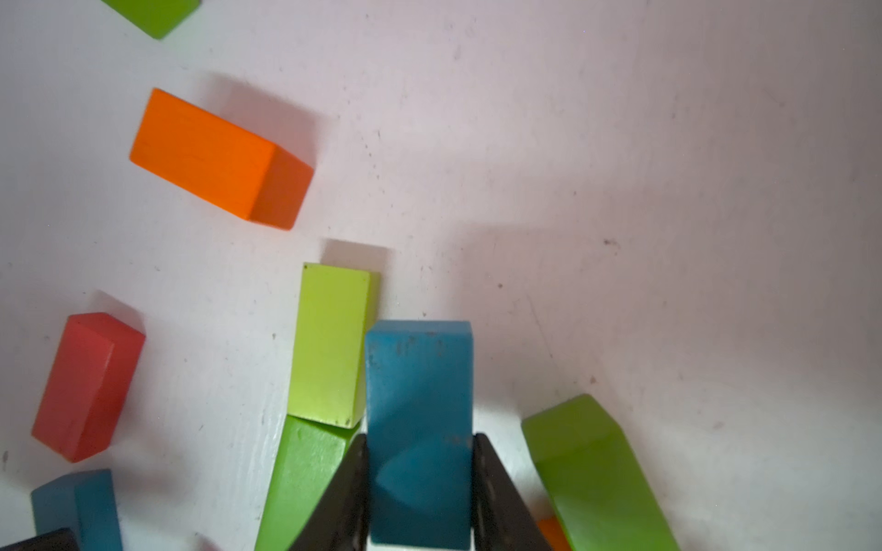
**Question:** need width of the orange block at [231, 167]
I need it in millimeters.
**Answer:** roughly 28 millimeters

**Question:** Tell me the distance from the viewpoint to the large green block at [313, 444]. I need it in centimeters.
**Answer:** Looks like 12.7 centimeters.

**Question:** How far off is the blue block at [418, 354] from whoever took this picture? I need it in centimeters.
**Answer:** 8.1 centimeters or so.

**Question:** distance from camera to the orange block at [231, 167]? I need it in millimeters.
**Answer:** Maybe 115 millimeters.

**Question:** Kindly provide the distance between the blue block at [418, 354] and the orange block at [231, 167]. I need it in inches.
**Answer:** Close to 3.8 inches.

